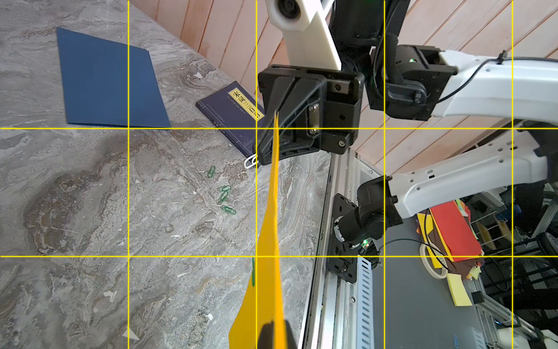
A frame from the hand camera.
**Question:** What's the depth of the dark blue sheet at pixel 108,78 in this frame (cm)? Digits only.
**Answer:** 44.7

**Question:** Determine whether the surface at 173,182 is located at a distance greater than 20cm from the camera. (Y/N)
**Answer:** Y

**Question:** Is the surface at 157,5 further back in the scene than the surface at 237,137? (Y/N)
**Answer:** Y

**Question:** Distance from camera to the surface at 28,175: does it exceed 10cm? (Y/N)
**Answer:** Y

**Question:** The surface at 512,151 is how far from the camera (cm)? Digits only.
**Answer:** 36.8

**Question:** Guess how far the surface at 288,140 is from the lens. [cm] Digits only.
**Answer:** 23.0

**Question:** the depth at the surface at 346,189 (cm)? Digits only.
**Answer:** 63.6

